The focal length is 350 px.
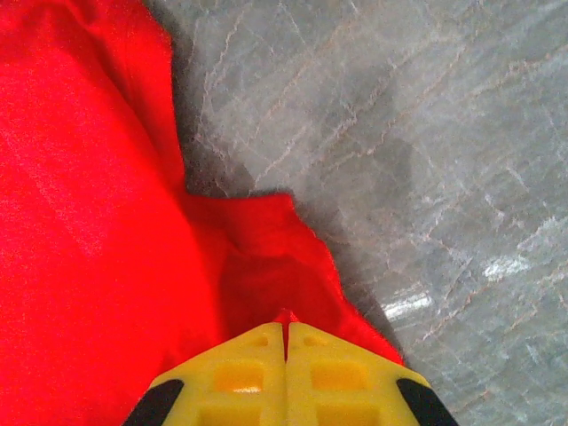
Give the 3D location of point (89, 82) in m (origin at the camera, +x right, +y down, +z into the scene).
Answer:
(-0.087, -0.056, 0.151)

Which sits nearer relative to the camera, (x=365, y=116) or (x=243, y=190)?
(x=365, y=116)

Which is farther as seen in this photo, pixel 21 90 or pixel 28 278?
pixel 28 278

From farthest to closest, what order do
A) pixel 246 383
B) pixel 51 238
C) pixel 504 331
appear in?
1. pixel 51 238
2. pixel 504 331
3. pixel 246 383

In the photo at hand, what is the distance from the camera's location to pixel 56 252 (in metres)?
0.213

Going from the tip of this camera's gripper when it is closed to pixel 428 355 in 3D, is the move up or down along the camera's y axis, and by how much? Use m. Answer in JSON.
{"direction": "down", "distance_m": 0.045}

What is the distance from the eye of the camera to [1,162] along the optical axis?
19.9 centimetres

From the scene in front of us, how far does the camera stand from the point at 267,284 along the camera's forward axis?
7.06 inches

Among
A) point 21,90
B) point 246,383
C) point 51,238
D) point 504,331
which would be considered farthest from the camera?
point 51,238

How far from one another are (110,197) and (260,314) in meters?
0.093

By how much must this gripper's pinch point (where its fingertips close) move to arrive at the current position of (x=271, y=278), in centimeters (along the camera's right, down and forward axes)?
(-0.9, 0.0, 8.7)

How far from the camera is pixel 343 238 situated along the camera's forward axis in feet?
0.588

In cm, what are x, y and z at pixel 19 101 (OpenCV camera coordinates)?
(-12.0, -4.9, 15.5)

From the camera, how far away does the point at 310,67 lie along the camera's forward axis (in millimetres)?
157

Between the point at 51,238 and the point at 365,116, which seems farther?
the point at 51,238

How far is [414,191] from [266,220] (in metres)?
0.073

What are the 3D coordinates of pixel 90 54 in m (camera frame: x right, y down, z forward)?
(-0.087, -0.069, 0.152)

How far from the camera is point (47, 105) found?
154 millimetres

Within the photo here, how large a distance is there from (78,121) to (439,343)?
0.212m

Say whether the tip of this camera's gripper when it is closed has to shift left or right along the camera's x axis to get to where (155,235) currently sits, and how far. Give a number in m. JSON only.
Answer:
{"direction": "left", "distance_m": 0.065}

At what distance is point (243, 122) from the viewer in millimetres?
171

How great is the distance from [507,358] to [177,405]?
0.190m

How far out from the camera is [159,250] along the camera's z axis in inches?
6.80

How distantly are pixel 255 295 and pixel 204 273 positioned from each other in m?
0.028

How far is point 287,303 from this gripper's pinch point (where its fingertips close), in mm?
86

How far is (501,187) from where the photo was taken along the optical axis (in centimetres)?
15.7

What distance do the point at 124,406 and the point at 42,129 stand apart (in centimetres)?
18.5
